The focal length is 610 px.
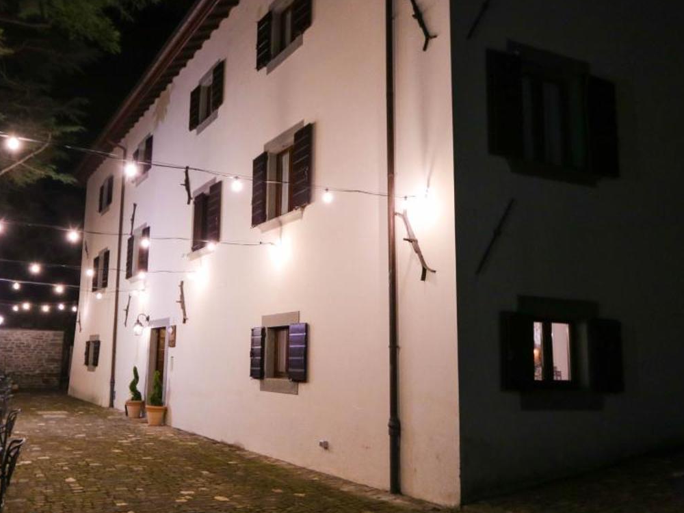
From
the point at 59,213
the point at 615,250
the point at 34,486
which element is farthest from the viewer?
the point at 59,213

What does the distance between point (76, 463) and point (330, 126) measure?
6101 millimetres

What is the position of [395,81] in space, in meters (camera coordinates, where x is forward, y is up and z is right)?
(8.01, 2.22, 0.62)

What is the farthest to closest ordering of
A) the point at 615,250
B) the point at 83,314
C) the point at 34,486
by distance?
the point at 83,314, the point at 615,250, the point at 34,486

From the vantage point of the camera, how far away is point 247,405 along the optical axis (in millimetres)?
10202

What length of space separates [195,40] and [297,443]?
977cm

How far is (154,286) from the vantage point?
14838mm

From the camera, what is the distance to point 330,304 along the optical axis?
8.56 metres

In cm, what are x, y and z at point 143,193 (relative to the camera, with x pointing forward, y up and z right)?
(1620, 172, -552)

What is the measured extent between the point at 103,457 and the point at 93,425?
166 inches

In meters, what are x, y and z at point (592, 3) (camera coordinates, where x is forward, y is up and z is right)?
(8.83, 3.37, 3.25)

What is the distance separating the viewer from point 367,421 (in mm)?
7661

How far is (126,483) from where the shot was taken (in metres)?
7.06

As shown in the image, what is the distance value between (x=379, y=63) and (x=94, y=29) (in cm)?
551

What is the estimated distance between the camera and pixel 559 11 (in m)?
8.46

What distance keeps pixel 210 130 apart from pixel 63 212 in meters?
15.6

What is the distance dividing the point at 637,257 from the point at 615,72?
253cm

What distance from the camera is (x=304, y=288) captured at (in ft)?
30.0

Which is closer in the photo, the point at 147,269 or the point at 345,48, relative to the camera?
the point at 345,48

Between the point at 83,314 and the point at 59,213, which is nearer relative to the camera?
the point at 83,314

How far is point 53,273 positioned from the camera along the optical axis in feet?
94.2

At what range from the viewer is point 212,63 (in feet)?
44.0

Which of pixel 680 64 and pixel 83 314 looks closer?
pixel 680 64
